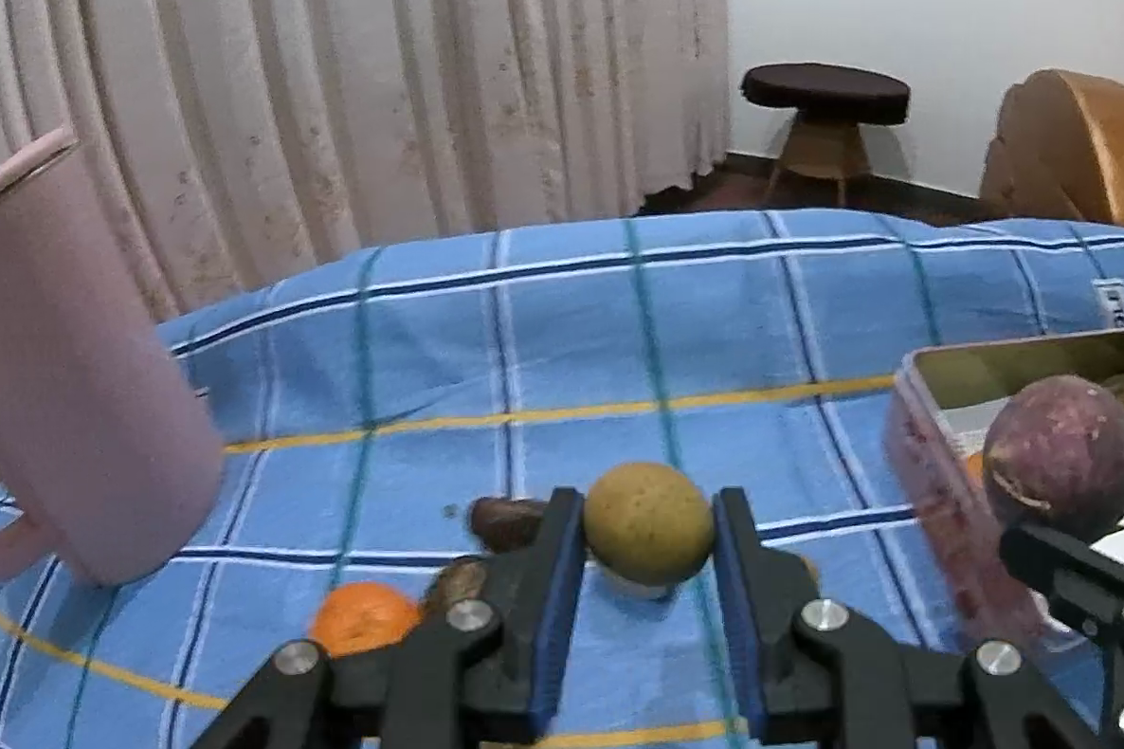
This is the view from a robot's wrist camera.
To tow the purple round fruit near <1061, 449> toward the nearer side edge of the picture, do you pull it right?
yes
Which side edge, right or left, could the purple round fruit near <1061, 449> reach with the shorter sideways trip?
right
